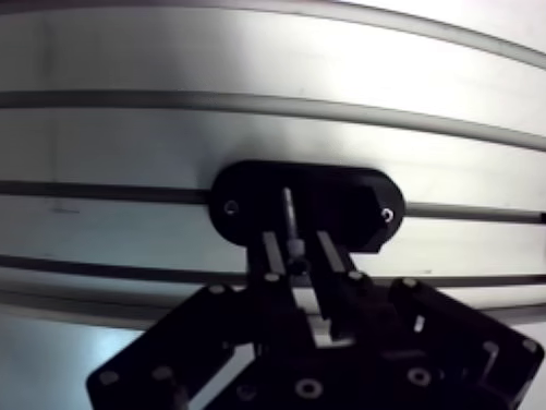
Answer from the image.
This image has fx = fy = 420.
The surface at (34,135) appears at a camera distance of 0.19 m.
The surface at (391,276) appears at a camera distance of 0.25 m.
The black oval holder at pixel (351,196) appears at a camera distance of 0.21 m.
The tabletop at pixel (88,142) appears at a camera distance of 0.19 m.
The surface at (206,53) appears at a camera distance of 0.18 m.
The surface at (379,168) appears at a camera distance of 0.22 m.
